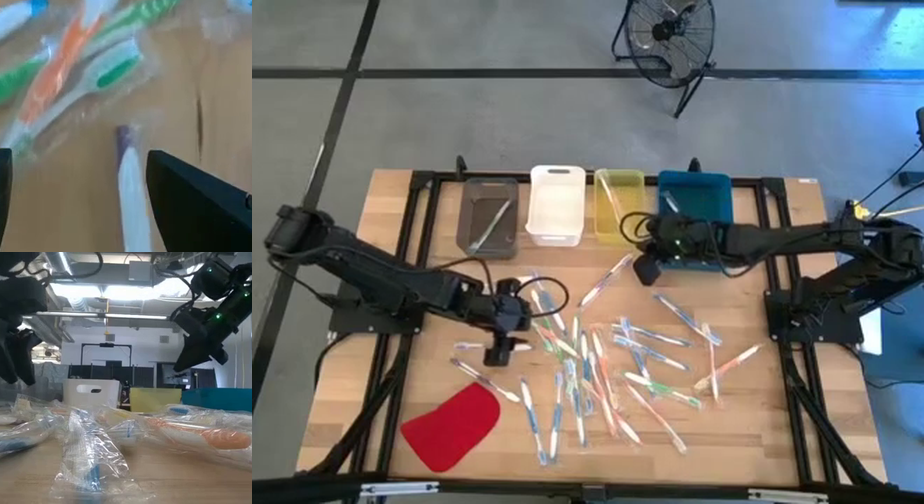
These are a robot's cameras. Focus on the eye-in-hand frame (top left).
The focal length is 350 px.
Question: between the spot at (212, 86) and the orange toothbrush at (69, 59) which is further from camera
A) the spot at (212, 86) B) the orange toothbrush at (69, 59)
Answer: A

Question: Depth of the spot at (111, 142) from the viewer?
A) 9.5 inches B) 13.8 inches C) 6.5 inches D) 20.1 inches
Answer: C

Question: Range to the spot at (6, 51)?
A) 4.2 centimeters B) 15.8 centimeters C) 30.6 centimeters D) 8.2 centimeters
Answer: B

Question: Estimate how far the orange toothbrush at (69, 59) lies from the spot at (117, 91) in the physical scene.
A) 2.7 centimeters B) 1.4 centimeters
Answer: A

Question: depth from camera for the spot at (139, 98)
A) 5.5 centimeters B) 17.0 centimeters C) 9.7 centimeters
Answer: B

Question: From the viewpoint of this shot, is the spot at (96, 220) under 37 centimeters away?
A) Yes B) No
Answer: A

